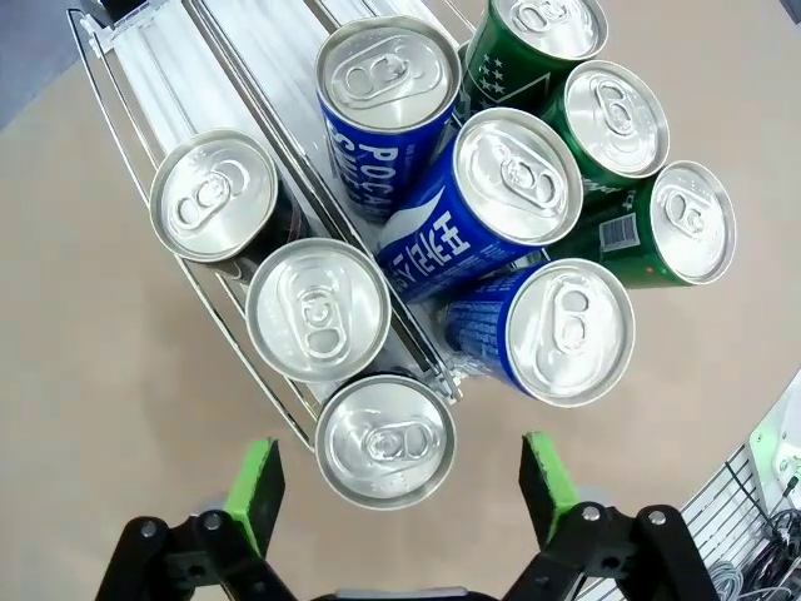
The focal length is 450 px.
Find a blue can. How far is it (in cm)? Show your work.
Pixel: (548, 326)
Edges: (525, 269), (559, 406)
Span in the image = √((559 − 525)² + (406 − 269)²) = 141 px
True span ≈ 4.9 cm
Distance = focal length × true span / span in the image = 450 × 4.9 / 141 = 15.6 cm
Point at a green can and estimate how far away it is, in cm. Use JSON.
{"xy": [666, 232], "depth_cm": 15.6}
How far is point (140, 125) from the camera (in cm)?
26.7
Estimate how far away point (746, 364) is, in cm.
31.8
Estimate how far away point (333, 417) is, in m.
0.158
